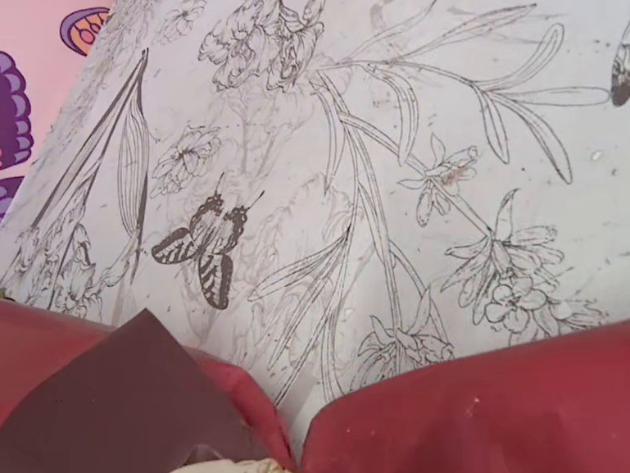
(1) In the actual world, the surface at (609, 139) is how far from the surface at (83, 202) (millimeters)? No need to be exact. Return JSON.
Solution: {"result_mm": 383}
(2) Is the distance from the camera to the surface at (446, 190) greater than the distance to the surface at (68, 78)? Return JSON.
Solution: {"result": false}
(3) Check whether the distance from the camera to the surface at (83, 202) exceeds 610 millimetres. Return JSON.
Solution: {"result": false}
